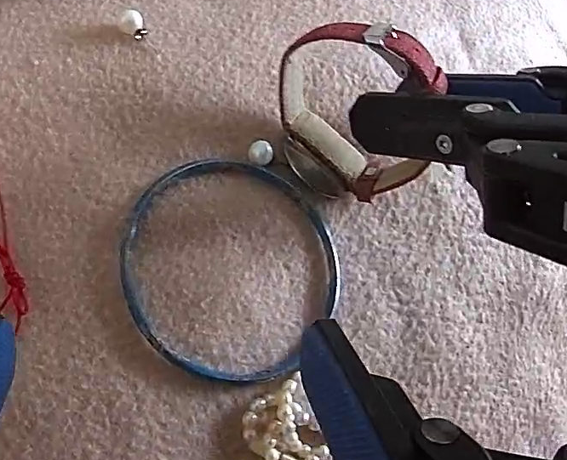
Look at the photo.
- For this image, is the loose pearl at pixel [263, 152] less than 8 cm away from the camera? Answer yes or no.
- No
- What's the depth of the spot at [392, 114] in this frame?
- 14.5 cm
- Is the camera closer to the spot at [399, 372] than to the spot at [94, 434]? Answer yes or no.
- No
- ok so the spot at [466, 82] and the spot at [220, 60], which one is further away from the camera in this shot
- The spot at [220, 60]
